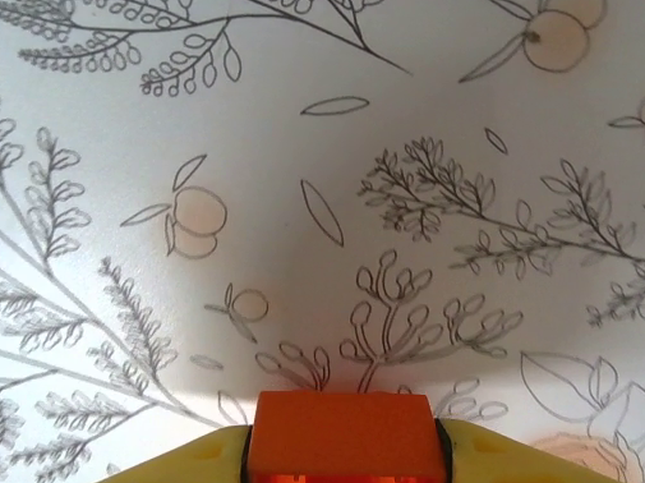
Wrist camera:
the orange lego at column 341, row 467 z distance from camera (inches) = 3
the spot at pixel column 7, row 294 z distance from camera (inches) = 4
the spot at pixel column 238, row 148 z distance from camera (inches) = 3
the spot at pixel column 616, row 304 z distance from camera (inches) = 4
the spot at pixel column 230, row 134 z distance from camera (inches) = 3
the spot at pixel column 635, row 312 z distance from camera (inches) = 4
